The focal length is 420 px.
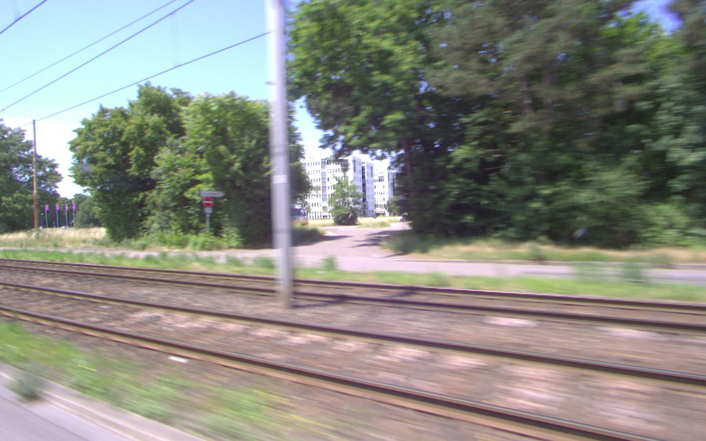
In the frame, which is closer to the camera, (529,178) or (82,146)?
(529,178)

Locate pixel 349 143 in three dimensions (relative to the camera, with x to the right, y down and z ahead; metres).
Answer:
(-0.17, -3.75, 21.49)

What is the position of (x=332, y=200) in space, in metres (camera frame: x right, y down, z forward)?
(-2.74, -2.53, 57.14)

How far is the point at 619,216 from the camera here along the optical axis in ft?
46.7

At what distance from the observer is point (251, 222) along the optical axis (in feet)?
83.2

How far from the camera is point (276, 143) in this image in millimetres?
7333

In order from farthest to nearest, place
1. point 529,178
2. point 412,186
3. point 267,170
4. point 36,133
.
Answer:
point 36,133 → point 267,170 → point 412,186 → point 529,178

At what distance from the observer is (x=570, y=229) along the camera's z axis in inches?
656

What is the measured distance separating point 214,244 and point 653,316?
2220 centimetres

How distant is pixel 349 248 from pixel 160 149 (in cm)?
1913

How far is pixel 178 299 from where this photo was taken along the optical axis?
8.68 metres

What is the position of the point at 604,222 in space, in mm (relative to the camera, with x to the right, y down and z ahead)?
(8690, 57, 14712)

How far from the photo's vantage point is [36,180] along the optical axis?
4081 centimetres

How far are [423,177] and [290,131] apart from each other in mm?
13657

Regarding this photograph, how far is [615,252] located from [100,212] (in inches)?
1332

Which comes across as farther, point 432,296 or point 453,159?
point 453,159

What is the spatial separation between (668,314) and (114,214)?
109ft

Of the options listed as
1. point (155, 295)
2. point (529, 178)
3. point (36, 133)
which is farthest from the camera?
point (36, 133)

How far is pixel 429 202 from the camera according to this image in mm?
19633

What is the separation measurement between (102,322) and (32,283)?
7006 mm

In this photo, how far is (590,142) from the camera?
596 inches

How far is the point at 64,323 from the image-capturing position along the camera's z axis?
6.60 m

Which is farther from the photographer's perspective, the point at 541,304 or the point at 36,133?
the point at 36,133
